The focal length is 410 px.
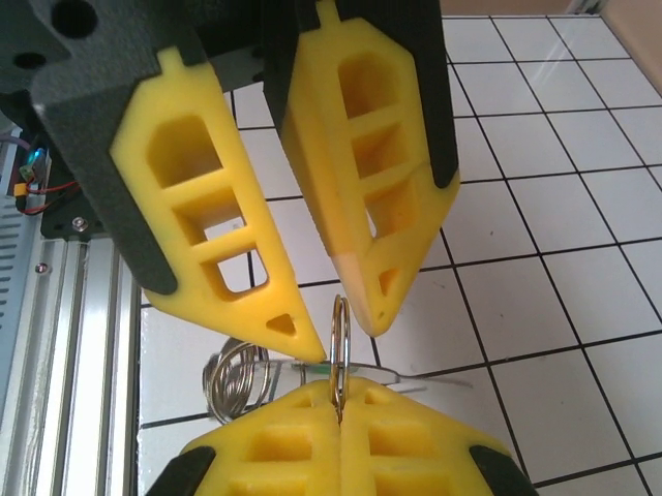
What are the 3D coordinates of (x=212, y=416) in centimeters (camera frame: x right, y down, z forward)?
(-9.4, 13.1, 32.3)

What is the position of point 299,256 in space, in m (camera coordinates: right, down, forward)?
(-0.030, 0.004, 0.397)

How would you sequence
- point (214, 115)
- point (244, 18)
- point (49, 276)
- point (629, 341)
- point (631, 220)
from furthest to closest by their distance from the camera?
point (631, 220) > point (629, 341) > point (49, 276) > point (244, 18) > point (214, 115)

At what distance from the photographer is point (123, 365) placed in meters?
0.333

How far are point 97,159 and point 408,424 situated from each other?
2.65 inches

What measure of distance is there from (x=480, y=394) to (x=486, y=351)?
40 millimetres

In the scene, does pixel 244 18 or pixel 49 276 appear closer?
pixel 244 18

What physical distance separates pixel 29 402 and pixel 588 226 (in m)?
0.560

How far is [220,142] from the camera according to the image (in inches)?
2.69

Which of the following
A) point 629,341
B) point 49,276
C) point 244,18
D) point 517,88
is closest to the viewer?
point 244,18

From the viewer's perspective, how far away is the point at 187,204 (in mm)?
71

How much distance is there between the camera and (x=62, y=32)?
0.060m

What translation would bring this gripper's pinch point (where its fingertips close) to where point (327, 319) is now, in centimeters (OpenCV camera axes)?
(-0.5, 2.7, 27.7)

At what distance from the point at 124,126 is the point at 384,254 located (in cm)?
5.2

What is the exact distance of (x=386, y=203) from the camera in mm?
96

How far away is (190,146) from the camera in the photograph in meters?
0.076

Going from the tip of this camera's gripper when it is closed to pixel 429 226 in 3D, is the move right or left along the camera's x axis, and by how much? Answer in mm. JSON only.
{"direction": "right", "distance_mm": 19}

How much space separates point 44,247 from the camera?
0.371 m

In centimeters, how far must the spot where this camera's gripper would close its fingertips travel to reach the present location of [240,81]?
9.0

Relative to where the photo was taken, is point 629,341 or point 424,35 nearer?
point 424,35

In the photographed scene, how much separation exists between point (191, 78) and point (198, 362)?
1.028ft

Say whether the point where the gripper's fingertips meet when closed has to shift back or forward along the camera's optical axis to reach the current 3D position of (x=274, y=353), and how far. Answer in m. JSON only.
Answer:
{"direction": "forward", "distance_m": 0.254}

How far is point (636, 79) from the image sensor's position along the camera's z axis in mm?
594

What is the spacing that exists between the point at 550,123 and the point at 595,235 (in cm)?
16.8

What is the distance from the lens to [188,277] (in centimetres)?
7.4

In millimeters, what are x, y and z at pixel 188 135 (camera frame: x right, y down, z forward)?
(-25, -21, 73)
